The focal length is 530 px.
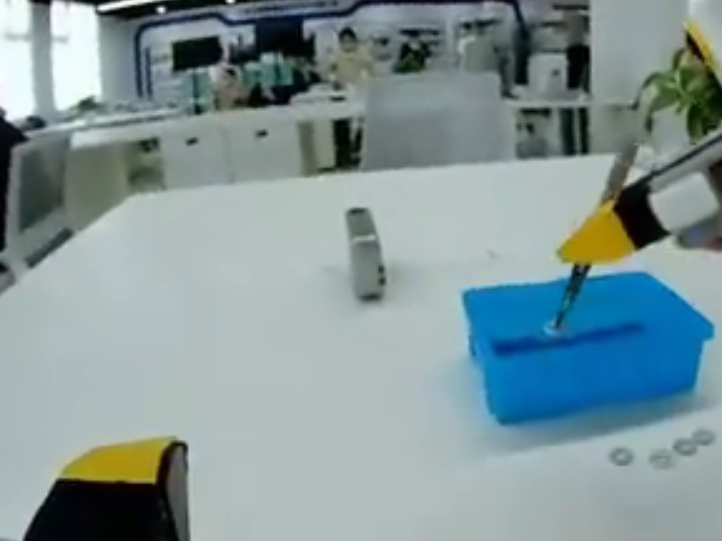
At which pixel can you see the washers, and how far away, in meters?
[663, 459], 0.280 meters

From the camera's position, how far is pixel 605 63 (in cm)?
313.2

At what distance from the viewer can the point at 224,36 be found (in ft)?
17.131

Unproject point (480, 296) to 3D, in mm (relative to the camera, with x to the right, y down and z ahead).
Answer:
(94, 22, 414)

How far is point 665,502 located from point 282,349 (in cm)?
33.7

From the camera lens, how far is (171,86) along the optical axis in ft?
17.690

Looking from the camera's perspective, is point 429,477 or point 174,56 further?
point 174,56

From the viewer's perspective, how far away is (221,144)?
2.641 meters

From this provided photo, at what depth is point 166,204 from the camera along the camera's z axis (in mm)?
1041

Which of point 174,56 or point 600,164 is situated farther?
point 174,56

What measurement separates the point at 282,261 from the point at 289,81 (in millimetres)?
4757

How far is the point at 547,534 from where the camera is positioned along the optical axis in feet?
0.822

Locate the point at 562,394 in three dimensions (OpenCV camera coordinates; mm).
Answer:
(131, 87, 332)

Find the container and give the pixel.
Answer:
(582, 339)

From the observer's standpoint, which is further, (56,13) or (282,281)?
(56,13)

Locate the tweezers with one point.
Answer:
(572, 286)

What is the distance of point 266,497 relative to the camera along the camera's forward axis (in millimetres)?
307

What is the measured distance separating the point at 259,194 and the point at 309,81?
435.9 centimetres

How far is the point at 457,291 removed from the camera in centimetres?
55.4

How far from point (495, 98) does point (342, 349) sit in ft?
4.925
